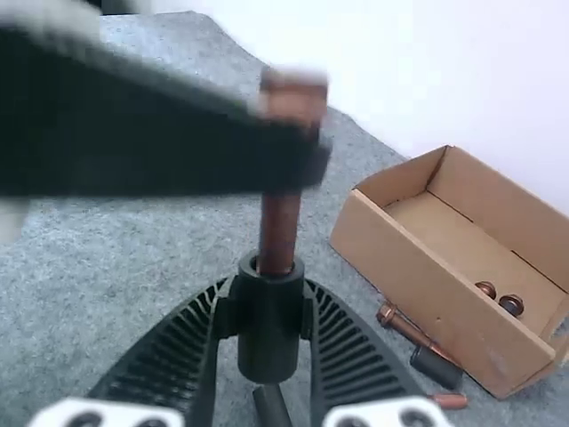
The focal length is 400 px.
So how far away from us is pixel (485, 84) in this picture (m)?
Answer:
0.456m, roughly.
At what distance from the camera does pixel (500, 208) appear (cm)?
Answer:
Depth: 44.3cm.
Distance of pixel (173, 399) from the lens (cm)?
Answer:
Approximately 7.9cm.
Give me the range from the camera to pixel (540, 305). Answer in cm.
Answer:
It's 38.2cm away.
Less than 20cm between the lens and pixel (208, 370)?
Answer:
Yep
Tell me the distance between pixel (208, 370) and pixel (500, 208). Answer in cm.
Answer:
About 43.1cm, straight-line.
